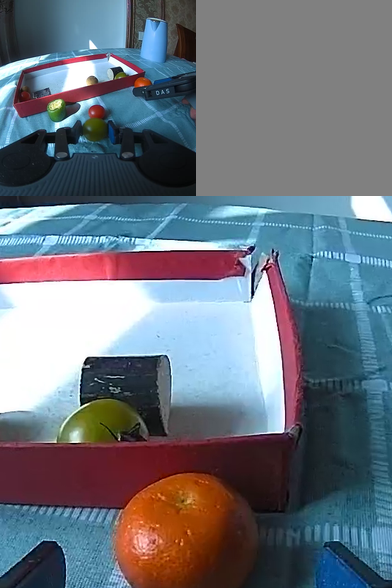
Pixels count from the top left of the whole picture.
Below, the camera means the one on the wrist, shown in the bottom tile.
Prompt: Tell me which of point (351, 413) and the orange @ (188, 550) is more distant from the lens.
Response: point (351, 413)

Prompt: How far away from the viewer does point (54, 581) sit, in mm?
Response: 118 mm

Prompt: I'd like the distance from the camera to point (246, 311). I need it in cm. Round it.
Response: 34 cm

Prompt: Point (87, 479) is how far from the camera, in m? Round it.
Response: 0.19 m

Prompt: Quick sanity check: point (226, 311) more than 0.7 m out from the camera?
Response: nope

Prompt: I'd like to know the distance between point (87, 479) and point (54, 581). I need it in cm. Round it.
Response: 7 cm

